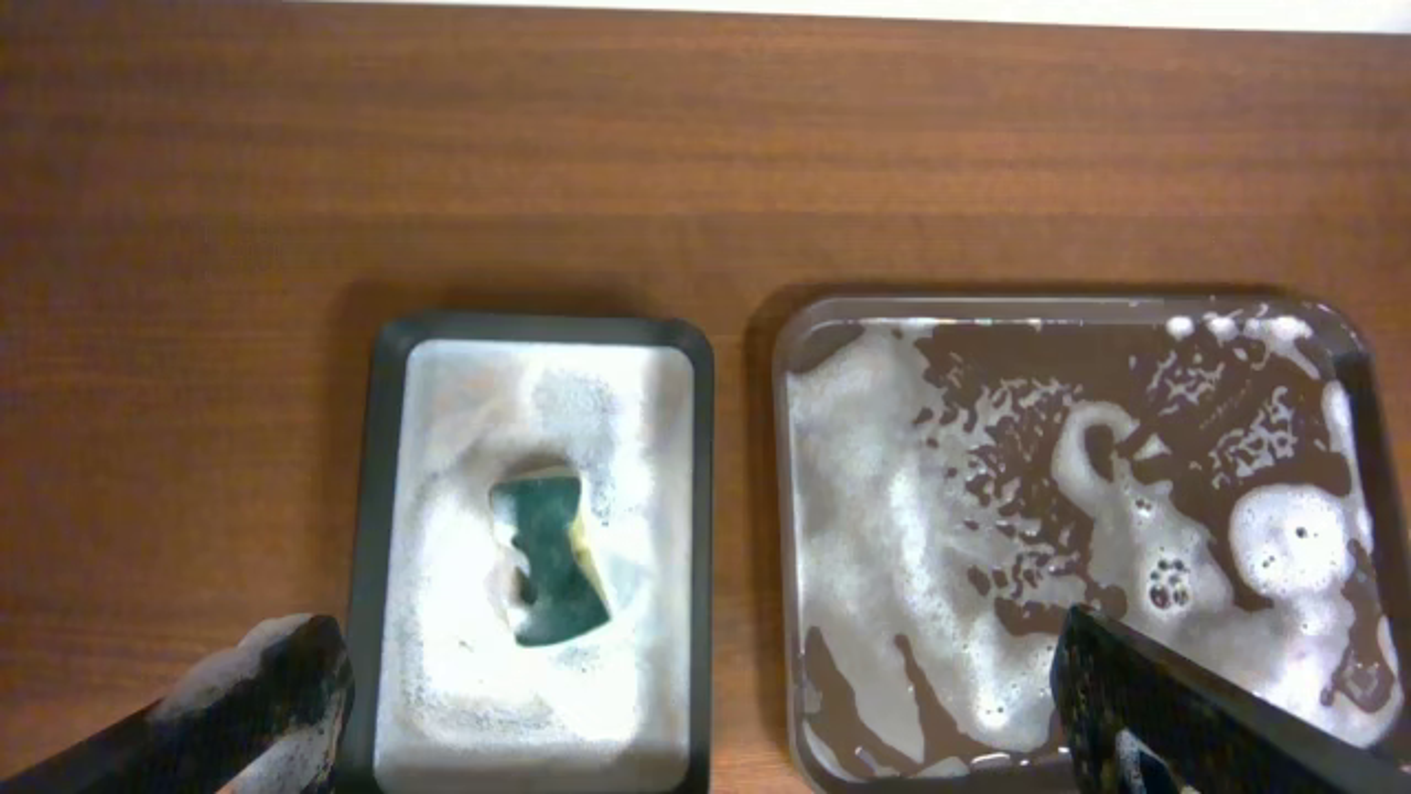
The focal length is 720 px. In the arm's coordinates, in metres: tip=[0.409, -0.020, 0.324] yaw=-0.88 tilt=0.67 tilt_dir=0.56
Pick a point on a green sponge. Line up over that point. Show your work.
Green sponge: pixel (561, 585)
Going straight down, the gripper lands at: (647, 571)
Gap right in the picture ≈ -0.047 m
Gap up in the picture ≈ -0.007 m
Picture right, in the arm's axes = (cos(yaw), sin(yaw)) = (cos(-0.88), sin(-0.88)) = (0.637, -0.771)
Picture up, in the arm's axes = (-sin(yaw), cos(yaw)) = (0.771, 0.637)
Move = gap right · picture right + gap up · picture up = -0.047 · (0.637, -0.771) + (-0.007) · (0.771, 0.637) = (-0.035, 0.032) m
Goal = tip + move = (0.409, -0.020) + (-0.035, 0.032) = (0.374, 0.012) m
Length of the move = √((-0.035)² + 0.032²) = 0.047 m
Lined up already (within 0.02 m)? 0.047 ≥ 0.02, so no
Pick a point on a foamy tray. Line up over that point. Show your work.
Foamy tray: pixel (508, 395)
Going straight down, the gripper lands at: (647, 571)
Gap right in the picture ≈ -0.085 m
Gap up in the picture ≈ 0.101 m
Picture right, in the arm's axes = (cos(yaw), sin(yaw)) = (cos(-0.88), sin(-0.88)) = (0.637, -0.771)
Picture up, in the arm's axes = (-sin(yaw), cos(yaw)) = (0.771, 0.637)
Move = gap right · picture right + gap up · picture up = -0.085 · (0.637, -0.771) + 0.101 · (0.771, 0.637) = (0.024, 0.130) m
Goal = tip + move = (0.409, -0.020) + (0.024, 0.130) = (0.433, 0.110) m
Length of the move = √(0.024² + 0.130²) = 0.132 m
Lined up already (within 0.02 m)? 0.132 ≥ 0.02, so no
